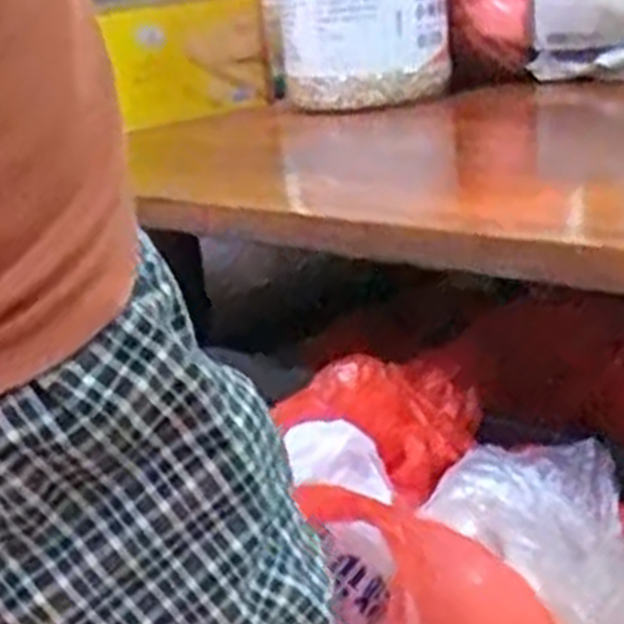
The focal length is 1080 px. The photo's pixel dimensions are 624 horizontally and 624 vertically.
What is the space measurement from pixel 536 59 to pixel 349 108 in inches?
6.66

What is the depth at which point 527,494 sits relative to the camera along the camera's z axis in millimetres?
509

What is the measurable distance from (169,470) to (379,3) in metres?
0.697

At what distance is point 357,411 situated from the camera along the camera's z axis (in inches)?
23.60

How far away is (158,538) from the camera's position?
0.272 m

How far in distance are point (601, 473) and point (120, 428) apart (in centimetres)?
32.0

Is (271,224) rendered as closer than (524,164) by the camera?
Yes

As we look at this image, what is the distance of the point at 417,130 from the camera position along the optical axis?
3.046ft

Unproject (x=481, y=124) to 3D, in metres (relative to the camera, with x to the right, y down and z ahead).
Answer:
(0.147, -0.159, 0.958)

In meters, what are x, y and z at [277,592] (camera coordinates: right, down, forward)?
(-0.010, 0.079, 0.299)

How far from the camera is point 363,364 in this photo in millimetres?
604

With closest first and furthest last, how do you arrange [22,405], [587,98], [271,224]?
1. [22,405]
2. [271,224]
3. [587,98]

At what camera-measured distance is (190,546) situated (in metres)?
0.278

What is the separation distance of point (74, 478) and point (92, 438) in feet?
0.050

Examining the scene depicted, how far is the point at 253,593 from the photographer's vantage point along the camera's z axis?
0.293 metres

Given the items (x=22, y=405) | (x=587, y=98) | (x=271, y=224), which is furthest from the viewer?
(x=587, y=98)

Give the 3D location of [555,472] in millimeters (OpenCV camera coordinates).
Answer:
(116, 77, 508)

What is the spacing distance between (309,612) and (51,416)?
10.7 centimetres

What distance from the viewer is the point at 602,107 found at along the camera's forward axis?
912mm

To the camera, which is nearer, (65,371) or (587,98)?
(65,371)

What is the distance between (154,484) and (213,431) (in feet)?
0.066

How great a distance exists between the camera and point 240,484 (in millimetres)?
280

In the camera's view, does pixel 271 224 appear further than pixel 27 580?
Yes
